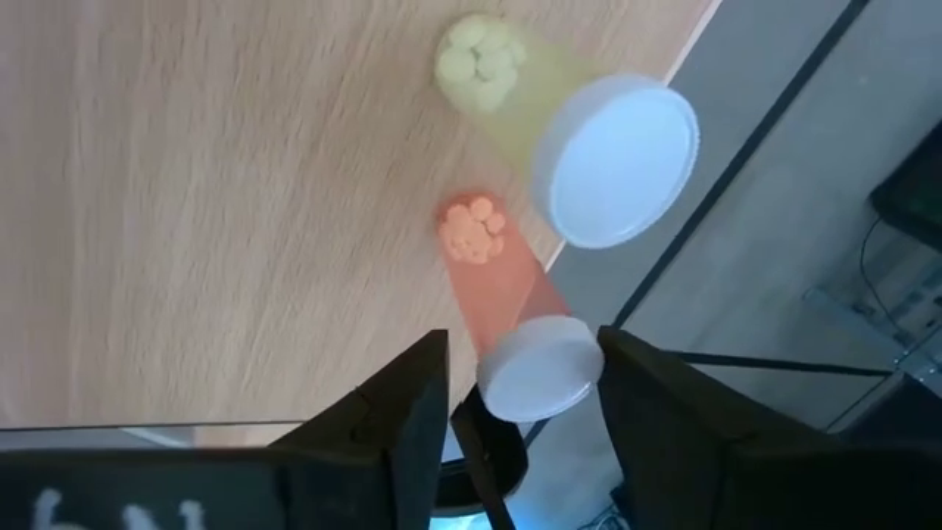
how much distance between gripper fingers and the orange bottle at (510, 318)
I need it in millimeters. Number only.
9
